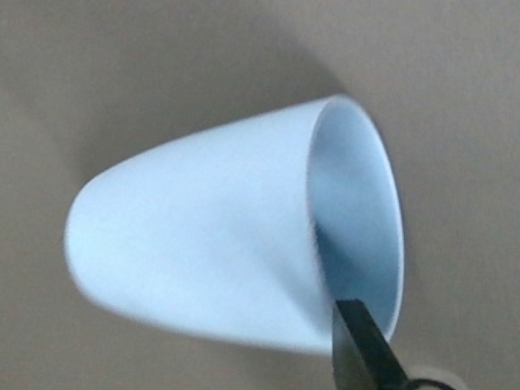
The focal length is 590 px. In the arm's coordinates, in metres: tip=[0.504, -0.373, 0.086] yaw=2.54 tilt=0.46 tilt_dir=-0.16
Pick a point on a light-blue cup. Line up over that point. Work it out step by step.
Light-blue cup: pixel (218, 235)
Spot straight below the gripper: (193, 303)
Gap right in the picture: about 0.008 m
Gap up in the picture: about 0.025 m
Picture right, in the arm's axes = (cos(yaw), sin(yaw)) = (cos(2.54), sin(2.54)) = (-0.824, 0.566)
Picture up, in the arm's axes = (-sin(yaw), cos(yaw)) = (-0.566, -0.824)
Move = gap right * picture right + gap up * picture up = 0.008 * (-0.824, 0.566) + 0.025 * (-0.566, -0.824) = (-0.021, -0.016) m
New position = tip + move = (0.504, -0.373) + (-0.021, -0.016) = (0.483, -0.389) m
Length of the move = sqrt((-0.021)^2 + (-0.016)^2) = 0.026 m
Lined up before moving (within 0.02 m)? 0.026 >= 0.02, so no
